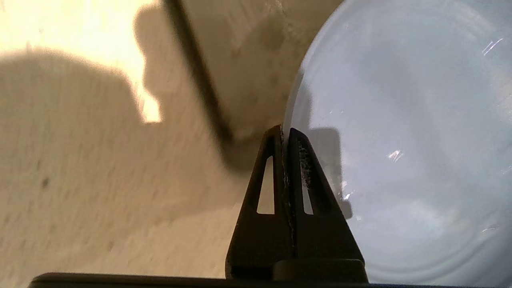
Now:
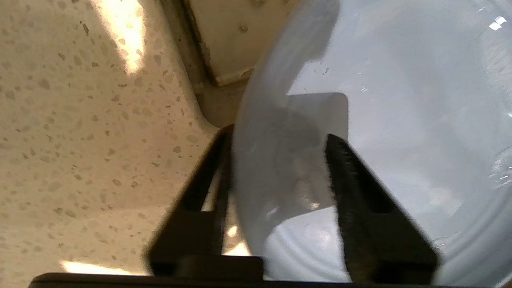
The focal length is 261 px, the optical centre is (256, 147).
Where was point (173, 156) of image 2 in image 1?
[202, 198]
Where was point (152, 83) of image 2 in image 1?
[186, 140]
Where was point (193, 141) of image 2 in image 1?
[218, 185]
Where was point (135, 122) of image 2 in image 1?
[173, 171]
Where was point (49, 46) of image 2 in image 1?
[116, 118]
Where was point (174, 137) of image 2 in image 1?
[203, 182]
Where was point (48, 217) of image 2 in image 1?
[101, 252]
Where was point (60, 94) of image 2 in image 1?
[120, 152]
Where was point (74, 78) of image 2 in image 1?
[131, 139]
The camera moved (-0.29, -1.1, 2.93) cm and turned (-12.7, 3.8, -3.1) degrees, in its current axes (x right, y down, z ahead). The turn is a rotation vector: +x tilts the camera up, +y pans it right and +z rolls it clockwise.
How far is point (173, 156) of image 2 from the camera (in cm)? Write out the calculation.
In image 1: (202, 198)
Lens distortion: small
Corrected for the turn = (202, 198) rotated by (12.7, -3.8, 3.1) degrees = (184, 136)
Shift in y = 136 − 156 = -20 px
Pixels from centre = 136 − 147 = -11 px
Depth = (focal length × move down − pixels from centre × move ahead) ÷ shift = (261 × (-1.1) − (-11) × 2.93) ÷ (-20) = (-287.1 − (-32.23)) ÷ (-20) = -254.87 ÷ (-20) = 12.7 cm
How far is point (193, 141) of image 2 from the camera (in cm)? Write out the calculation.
In image 1: (218, 185)
Lens distortion: small
Corrected for the turn = (218, 185) rotated by (12.7, -3.8, 3.1) degrees = (200, 124)
Shift in y = 124 − 141 = -17 px
Pixels from centre = 124 − 147 = -23 px
Depth = (focal length × move down − pixels from centre × move ahead) ÷ shift = (261 × (-1.1) − (-23) × 2.93) ÷ (-17) = (-287.1 − (-67.39)) ÷ (-17) = -219.71 ÷ (-17) = 12.9 cm
